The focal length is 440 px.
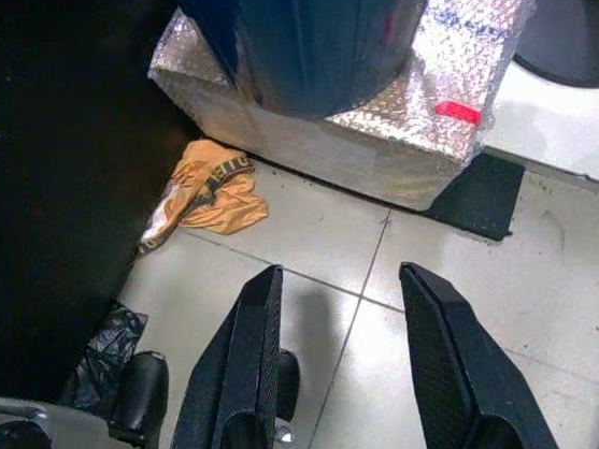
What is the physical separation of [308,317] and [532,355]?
0.35 meters

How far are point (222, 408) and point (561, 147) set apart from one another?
29.96 inches

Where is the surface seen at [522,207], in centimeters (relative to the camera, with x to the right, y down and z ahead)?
(36.4, -2.7, 70.6)

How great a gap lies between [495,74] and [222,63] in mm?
290

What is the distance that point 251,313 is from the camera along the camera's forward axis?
0.09m

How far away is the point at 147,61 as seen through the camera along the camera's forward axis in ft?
1.74

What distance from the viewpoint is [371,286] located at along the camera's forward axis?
27.32 inches

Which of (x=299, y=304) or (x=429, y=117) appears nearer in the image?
(x=429, y=117)

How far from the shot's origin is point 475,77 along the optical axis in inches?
18.35

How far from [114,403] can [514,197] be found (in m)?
0.70

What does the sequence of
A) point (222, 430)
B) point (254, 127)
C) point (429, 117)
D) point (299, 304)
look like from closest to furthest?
point (222, 430)
point (429, 117)
point (254, 127)
point (299, 304)

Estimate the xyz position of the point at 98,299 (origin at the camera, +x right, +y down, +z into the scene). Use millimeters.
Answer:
(-298, 111, 644)

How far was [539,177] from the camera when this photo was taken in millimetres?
713

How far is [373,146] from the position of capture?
19.24 inches

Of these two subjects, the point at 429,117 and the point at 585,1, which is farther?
the point at 585,1

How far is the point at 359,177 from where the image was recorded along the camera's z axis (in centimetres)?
60.3

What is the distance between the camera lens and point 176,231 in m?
0.73

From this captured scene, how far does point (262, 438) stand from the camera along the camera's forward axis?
0.07 metres

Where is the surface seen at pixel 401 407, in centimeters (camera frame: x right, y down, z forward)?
(15.5, 27.6, 65.5)

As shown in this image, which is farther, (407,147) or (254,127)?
(254,127)

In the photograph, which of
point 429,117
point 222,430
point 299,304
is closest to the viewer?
point 222,430

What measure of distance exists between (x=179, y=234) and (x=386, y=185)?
0.35 metres

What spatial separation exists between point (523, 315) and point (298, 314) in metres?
0.35
